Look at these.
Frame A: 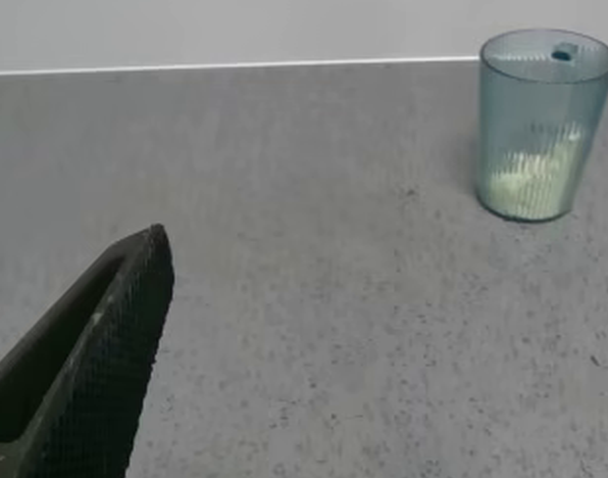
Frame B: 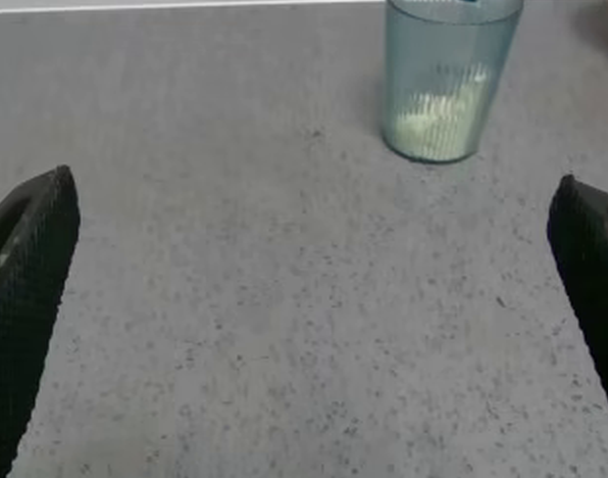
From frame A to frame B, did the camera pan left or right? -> Right
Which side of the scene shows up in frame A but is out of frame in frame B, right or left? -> Left
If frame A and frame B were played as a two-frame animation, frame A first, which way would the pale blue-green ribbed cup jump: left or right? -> Left
